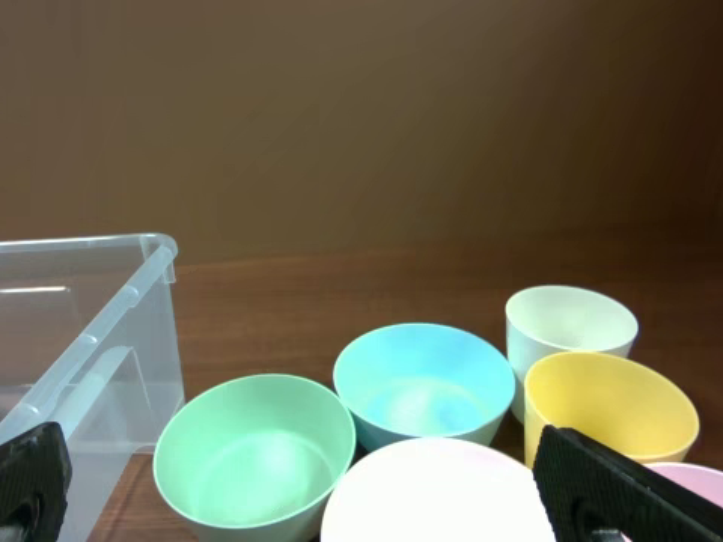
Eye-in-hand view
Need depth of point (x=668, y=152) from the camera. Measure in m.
0.644
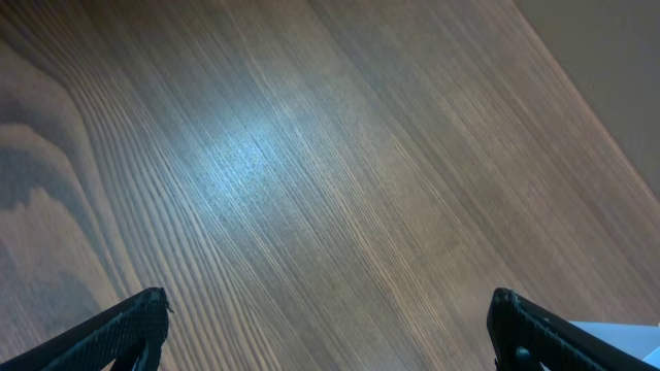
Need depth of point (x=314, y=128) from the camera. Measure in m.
0.368
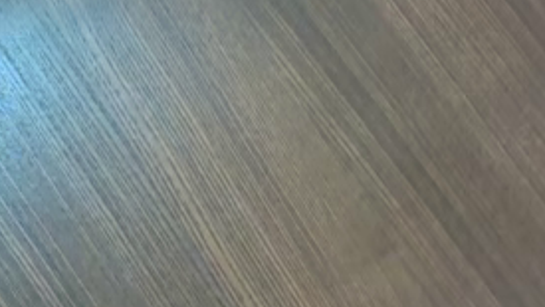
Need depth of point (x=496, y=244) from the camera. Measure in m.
0.412
